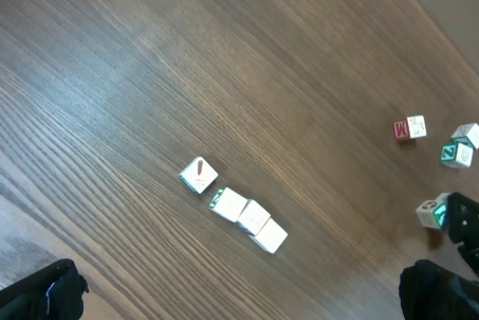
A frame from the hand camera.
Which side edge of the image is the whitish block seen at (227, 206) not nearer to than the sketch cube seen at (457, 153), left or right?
Right
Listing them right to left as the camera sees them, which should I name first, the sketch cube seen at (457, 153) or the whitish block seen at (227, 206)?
The sketch cube
